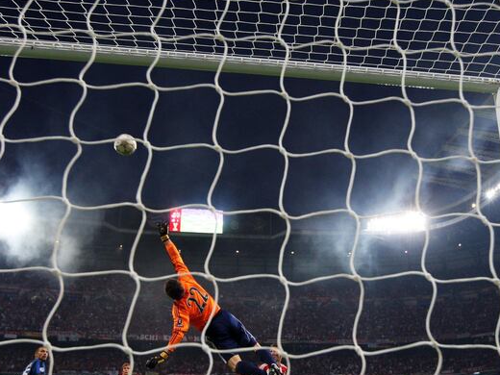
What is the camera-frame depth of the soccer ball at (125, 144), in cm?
432.4
